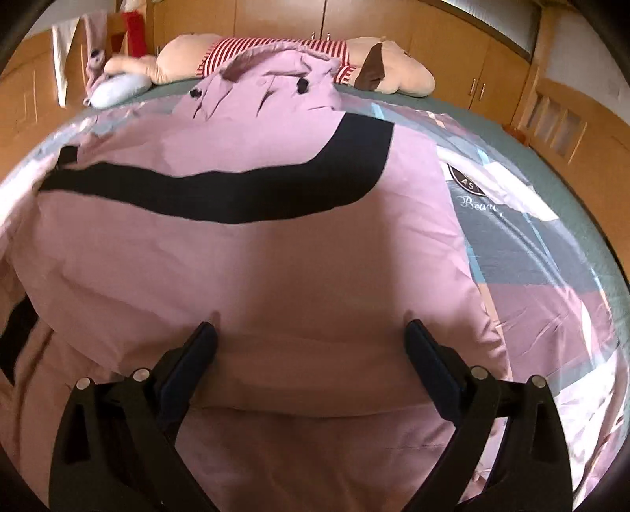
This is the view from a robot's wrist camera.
**Question:** From this vantage point, how far off is the bed seen at 471,118? (Unit: millimetres) Answer in JSON.
**Answer:** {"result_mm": 684}

**Question:** Camera-to-large pink padded coat seen at 255,268 range? (Unit: millimetres) Answer in JSON.
**Answer:** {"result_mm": 122}

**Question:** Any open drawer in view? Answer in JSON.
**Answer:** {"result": false}

